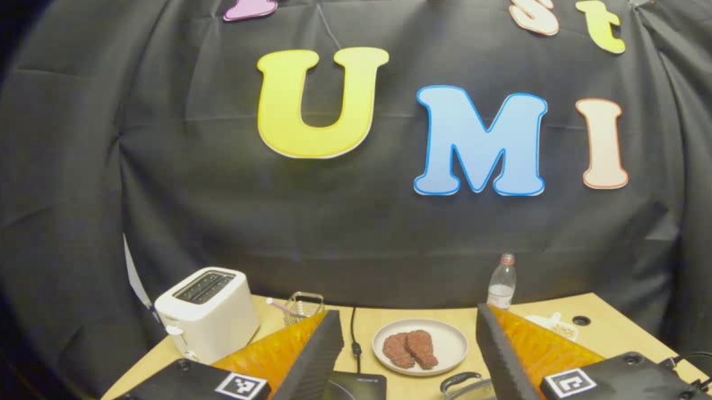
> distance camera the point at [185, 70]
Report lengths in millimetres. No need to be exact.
677
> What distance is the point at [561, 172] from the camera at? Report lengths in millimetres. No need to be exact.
601
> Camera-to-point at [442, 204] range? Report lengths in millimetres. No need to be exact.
666
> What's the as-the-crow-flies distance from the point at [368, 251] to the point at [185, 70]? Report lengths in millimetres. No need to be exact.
819
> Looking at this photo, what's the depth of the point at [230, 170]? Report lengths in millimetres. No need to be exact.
714
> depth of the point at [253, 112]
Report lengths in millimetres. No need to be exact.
681
